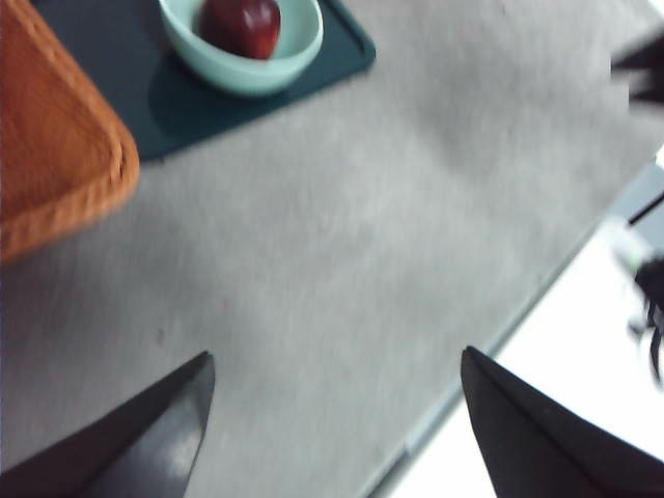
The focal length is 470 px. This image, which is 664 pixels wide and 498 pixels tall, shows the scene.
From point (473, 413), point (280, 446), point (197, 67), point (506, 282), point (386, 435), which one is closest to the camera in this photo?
point (473, 413)

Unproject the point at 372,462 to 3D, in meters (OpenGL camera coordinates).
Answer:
(0.022, -0.139, -0.308)

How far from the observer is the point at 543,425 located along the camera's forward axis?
0.083 metres

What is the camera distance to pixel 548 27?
23.91 inches

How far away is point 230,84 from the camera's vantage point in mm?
353

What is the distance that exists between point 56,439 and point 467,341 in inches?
11.03

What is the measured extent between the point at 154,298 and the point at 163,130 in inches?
4.98

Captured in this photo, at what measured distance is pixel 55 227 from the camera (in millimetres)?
234

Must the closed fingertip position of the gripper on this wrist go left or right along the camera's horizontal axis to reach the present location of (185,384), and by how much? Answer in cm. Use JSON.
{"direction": "left", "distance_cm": 3.4}

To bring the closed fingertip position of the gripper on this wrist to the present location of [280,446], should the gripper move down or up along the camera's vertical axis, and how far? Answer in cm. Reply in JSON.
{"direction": "down", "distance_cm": 9.2}

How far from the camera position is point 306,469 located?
0.292 metres

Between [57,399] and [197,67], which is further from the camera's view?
[197,67]

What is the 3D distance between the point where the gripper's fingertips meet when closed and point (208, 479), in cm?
19.4

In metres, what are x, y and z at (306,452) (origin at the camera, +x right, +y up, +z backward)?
(-0.021, -0.127, -0.295)

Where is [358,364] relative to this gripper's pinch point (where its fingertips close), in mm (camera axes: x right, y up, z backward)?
(12, -51, -208)

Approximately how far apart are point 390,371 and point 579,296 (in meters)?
0.214

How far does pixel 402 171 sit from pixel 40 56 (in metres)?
0.273

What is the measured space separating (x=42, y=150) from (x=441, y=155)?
12.58 inches

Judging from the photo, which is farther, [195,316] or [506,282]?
[506,282]

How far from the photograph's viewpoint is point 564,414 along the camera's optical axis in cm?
8.7

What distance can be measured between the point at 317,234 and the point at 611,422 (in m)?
0.290

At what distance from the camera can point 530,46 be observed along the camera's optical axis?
57.4 centimetres

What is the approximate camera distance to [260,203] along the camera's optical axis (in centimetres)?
35.2

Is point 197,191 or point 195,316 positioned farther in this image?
point 197,191

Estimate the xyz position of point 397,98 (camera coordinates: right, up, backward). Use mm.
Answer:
(56, 146, -453)

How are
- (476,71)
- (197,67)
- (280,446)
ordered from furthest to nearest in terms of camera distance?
(476,71)
(197,67)
(280,446)

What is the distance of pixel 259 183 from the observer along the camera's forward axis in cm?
35.9
